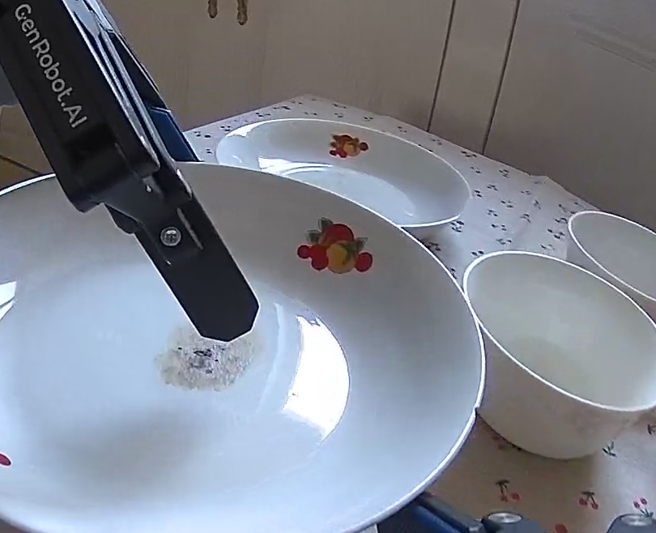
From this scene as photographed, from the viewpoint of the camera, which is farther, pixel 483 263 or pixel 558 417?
pixel 483 263

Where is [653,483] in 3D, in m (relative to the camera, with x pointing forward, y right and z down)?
(0.257, 0.169, 0.098)

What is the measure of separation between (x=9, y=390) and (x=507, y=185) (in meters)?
0.488

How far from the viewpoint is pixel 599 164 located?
0.757m

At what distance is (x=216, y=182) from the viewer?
21.0cm

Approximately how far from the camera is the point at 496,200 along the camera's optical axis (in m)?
0.506

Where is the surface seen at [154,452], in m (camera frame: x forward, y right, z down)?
(0.137, -0.041, 0.045)

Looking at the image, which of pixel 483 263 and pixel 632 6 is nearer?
pixel 483 263

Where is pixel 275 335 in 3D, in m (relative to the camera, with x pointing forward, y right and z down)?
(0.178, -0.015, 0.021)

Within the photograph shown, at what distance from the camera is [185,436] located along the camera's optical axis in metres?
0.144

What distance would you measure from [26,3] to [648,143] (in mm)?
784

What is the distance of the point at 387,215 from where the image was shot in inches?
17.31

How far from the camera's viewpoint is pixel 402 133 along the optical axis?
60.1 cm

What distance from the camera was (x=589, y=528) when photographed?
0.227m

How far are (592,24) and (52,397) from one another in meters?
0.774

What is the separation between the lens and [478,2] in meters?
0.751

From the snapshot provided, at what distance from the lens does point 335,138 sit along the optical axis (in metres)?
0.494

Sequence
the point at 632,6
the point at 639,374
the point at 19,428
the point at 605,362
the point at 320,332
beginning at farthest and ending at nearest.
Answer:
the point at 632,6 > the point at 605,362 > the point at 639,374 > the point at 320,332 > the point at 19,428

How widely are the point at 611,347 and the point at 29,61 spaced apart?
281 millimetres

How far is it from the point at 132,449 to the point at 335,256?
91 millimetres

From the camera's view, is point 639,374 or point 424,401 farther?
point 639,374

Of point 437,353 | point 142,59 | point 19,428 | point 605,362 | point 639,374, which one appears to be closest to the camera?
point 19,428

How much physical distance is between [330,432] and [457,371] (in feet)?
0.120
